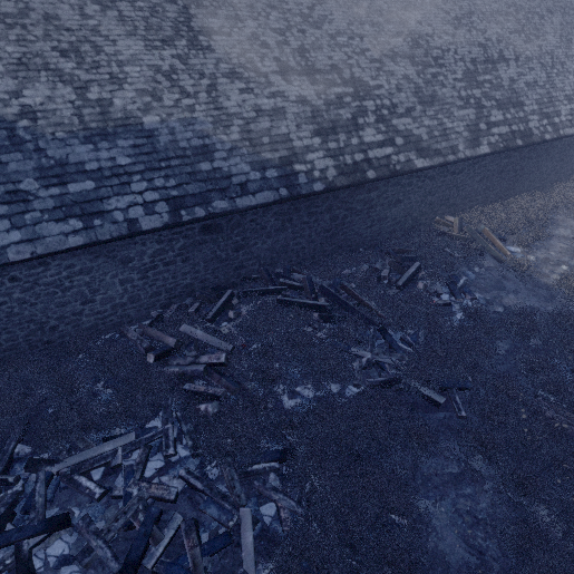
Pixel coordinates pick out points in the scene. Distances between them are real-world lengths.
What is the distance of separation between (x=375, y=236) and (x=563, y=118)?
11372 mm

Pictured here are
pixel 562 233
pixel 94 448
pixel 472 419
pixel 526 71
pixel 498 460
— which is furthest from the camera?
pixel 526 71

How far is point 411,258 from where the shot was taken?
12176 millimetres

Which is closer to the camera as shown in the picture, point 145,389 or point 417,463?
point 417,463

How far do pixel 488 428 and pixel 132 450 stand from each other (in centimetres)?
709

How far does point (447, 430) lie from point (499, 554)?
2116 millimetres

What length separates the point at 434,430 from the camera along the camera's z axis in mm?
7360

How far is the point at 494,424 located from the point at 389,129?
9.58 meters

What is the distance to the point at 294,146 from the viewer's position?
10688 mm

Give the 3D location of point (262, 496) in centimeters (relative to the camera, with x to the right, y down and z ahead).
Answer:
(-44, 381, 629)

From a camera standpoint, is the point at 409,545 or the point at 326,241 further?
the point at 326,241

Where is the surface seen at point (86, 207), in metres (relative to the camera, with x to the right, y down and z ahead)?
(-4.52, -1.76, 8.24)

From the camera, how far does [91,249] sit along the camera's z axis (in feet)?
27.5

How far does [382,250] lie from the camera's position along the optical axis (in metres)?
12.8

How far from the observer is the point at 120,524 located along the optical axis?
580 centimetres

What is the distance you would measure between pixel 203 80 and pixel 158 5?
97.4 inches

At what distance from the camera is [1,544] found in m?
5.55

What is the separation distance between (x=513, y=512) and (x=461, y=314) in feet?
17.6

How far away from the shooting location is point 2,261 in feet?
24.3

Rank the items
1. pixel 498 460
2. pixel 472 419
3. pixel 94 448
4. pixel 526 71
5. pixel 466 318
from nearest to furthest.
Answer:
pixel 498 460 < pixel 94 448 < pixel 472 419 < pixel 466 318 < pixel 526 71

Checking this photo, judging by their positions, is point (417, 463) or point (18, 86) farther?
point (18, 86)

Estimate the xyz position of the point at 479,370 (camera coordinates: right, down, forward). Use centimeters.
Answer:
(465, 203, 842)

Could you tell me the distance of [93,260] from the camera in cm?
849
